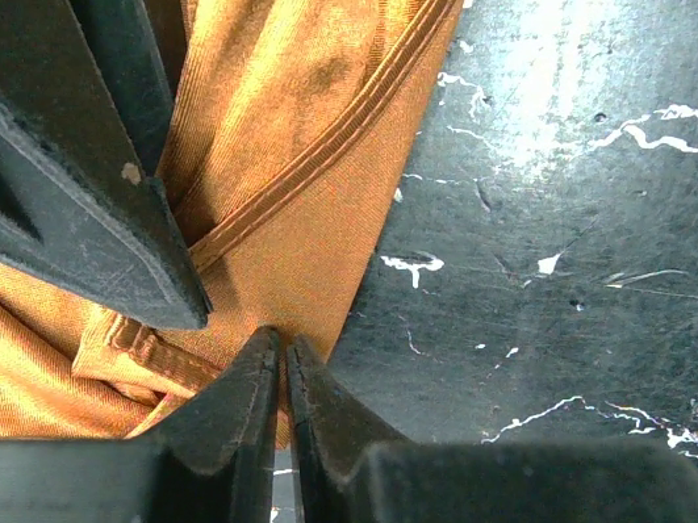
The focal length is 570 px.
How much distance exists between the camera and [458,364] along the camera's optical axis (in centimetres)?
16.2

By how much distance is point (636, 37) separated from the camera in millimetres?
141

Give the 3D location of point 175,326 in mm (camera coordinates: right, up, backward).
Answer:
(-36, -14, -116)

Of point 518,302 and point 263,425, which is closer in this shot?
point 263,425

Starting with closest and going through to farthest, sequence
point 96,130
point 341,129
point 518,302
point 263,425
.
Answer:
point 96,130, point 263,425, point 341,129, point 518,302

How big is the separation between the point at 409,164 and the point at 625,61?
5.5cm

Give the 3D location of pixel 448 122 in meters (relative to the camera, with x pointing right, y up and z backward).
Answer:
(0.025, 0.035, -0.148)

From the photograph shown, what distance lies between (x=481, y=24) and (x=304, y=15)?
0.044 m

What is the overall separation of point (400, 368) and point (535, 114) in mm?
76

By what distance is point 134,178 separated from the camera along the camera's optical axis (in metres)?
0.088

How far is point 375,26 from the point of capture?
0.136 metres

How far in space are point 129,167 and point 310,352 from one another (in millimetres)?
58

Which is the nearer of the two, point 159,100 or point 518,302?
point 159,100

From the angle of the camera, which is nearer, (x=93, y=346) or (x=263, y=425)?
(x=263, y=425)

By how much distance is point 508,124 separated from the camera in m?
0.147

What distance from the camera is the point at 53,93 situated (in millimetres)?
67

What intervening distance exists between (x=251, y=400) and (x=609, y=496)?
0.070 metres

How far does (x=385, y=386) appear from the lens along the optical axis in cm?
16.5

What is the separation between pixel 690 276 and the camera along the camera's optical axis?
152 mm

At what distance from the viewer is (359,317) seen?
0.161 m

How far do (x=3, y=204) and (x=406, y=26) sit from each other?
0.314ft

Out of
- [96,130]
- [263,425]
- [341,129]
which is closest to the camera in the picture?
[96,130]

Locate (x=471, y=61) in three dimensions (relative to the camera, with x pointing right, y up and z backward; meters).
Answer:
(0.030, 0.049, -0.144)
